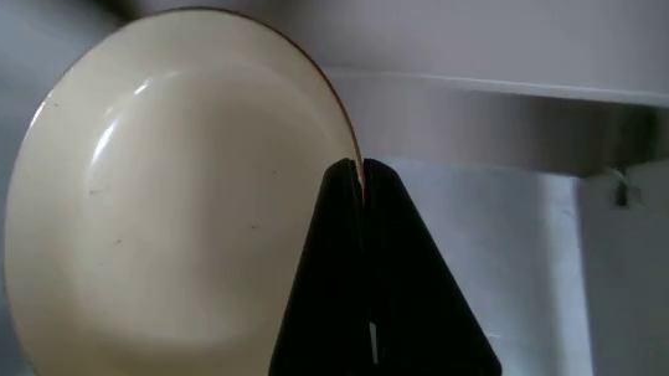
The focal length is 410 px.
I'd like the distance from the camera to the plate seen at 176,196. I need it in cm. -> Approx. 16.7 centimetres
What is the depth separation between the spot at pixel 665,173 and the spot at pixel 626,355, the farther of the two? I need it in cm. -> Approx. 5.6 centimetres
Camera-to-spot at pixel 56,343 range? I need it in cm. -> Approx. 15.2 centimetres
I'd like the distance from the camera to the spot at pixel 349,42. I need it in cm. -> Approx. 27.9 centimetres
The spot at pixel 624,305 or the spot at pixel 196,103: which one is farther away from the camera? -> The spot at pixel 624,305
